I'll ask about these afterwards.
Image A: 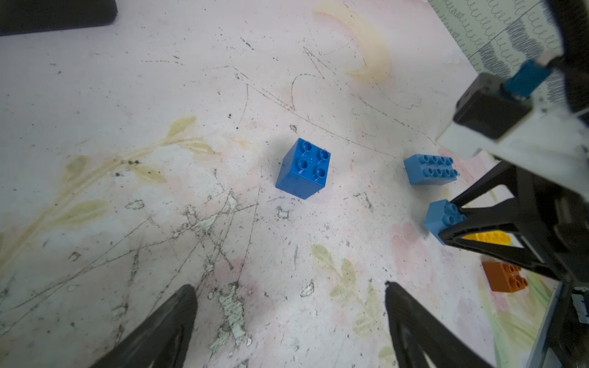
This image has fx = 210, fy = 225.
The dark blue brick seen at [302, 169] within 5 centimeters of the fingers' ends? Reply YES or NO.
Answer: NO
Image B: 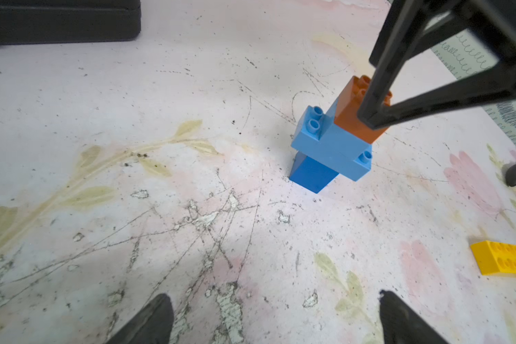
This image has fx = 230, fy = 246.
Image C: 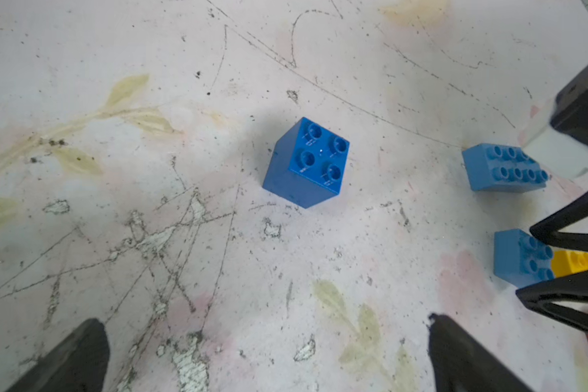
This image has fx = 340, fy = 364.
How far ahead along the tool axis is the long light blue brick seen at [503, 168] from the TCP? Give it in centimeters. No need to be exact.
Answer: 16 centimeters more.
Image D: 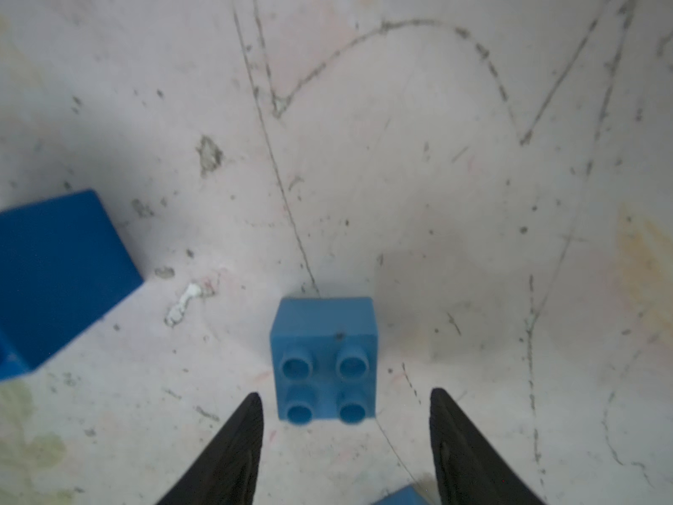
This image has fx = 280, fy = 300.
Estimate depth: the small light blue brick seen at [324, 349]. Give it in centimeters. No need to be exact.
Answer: Depth: 8 centimeters.
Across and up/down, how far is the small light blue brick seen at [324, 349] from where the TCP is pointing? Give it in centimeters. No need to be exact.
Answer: Shift it 1 centimeter left and 3 centimeters up.
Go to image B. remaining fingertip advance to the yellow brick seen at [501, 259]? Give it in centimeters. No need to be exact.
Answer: 12 centimeters from the fingertips.
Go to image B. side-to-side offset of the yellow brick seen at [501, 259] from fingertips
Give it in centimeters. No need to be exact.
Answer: For the yellow brick seen at [501, 259]: 24 centimeters right.
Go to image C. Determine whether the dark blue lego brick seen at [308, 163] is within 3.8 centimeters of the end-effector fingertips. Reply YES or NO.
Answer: NO
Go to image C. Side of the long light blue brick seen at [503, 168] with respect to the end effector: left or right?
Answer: Right.
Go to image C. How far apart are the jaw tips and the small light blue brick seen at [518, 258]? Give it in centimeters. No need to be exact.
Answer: Roughly 23 centimeters.
